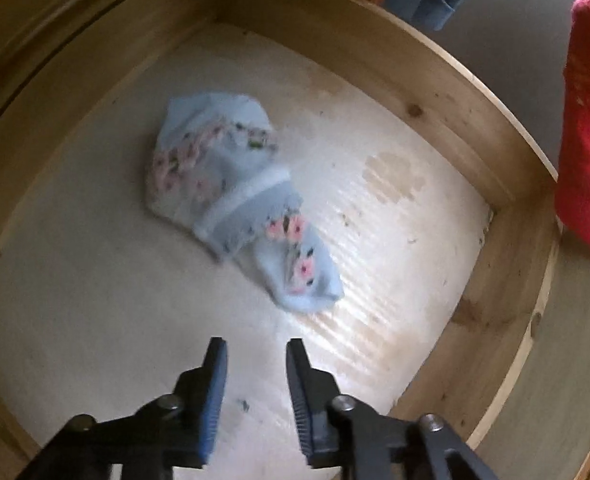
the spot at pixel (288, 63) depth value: 0.200 metres.
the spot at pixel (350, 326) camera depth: 0.165 metres.
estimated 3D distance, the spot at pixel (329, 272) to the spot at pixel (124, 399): 0.142 metres.
